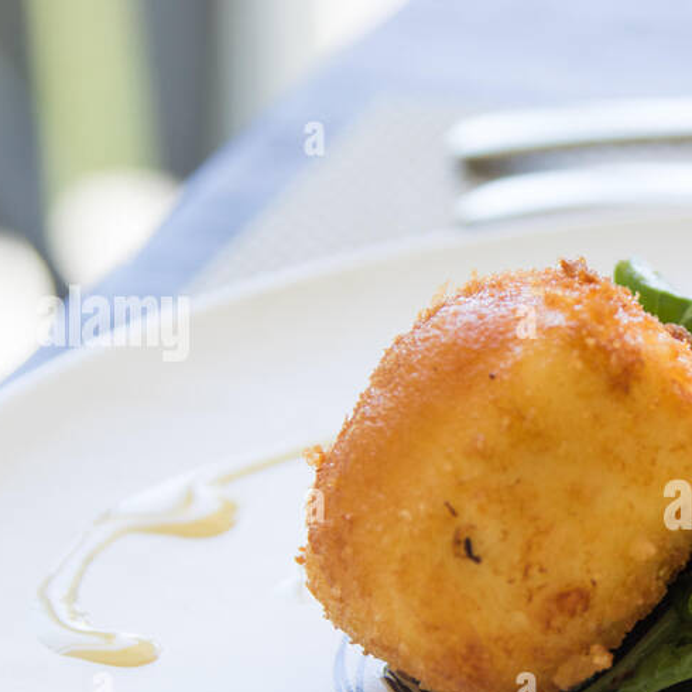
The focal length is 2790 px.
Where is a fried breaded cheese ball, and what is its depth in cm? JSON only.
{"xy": [519, 485], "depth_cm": 35.9}
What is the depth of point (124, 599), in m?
0.387
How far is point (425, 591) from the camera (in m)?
0.361
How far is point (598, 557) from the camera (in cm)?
36.3
